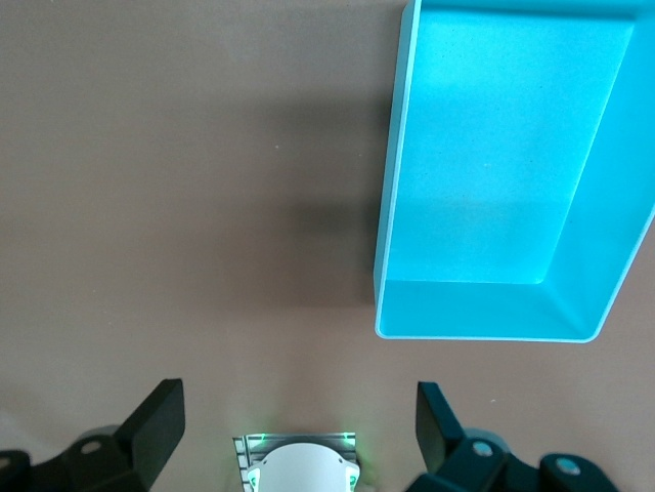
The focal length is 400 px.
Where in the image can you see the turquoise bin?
[394,205]

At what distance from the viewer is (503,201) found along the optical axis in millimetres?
450

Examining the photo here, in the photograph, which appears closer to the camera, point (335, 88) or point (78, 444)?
point (78, 444)

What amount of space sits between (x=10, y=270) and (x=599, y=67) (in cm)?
69.5

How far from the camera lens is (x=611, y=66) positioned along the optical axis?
38.6 centimetres

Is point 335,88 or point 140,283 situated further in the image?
point 140,283

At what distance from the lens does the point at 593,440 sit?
65.3 centimetres

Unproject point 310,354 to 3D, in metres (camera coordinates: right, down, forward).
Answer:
(-0.027, 0.149, 0.553)

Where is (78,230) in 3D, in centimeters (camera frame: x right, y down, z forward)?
(-29.3, -2.0, 45.8)

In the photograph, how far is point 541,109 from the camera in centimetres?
40.4

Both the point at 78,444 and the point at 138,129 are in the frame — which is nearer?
the point at 78,444

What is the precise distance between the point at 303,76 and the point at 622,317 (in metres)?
0.520

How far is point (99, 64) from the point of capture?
0.377 m

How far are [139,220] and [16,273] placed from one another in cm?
18.0

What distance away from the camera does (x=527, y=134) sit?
1.365ft

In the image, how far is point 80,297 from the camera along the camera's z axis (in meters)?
0.502

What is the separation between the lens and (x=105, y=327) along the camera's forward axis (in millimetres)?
525

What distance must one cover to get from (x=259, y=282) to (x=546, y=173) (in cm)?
35.6
